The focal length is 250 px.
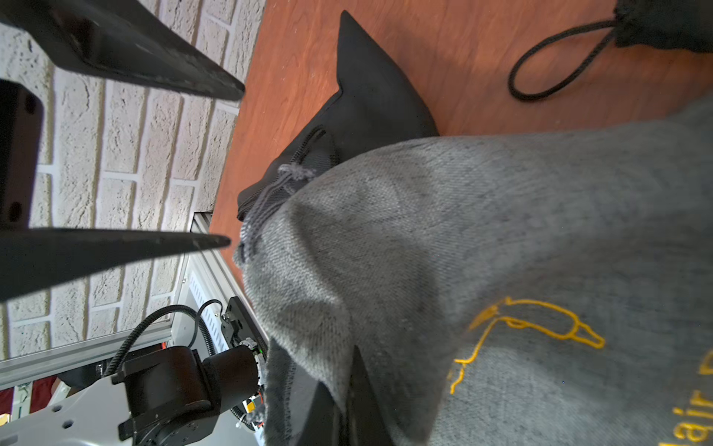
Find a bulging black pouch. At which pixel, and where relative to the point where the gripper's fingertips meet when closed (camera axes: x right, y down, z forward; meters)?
(370, 104), offset (0.023, -0.149, 0.134)

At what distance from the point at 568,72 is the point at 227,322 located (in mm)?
456

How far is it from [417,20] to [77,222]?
21.93 inches

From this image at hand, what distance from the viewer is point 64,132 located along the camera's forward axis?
1.148 ft

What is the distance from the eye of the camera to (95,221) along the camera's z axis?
1.386 ft

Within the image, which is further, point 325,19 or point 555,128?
point 325,19

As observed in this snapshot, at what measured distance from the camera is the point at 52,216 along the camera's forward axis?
38.3 centimetres

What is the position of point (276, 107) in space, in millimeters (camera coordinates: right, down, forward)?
(-87, -135, 326)

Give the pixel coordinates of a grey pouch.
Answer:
(463, 232)

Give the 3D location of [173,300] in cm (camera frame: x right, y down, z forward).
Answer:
(-40.0, 18.0, 58.9)

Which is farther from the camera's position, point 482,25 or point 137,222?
point 137,222

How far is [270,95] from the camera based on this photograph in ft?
1.10

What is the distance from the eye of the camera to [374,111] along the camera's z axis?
0.23 m

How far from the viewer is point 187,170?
476 mm

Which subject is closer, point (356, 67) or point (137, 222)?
point (356, 67)

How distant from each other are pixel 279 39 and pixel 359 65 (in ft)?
0.52

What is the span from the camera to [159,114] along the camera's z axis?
41.4 cm

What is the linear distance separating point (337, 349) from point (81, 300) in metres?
0.64

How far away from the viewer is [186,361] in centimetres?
27.1
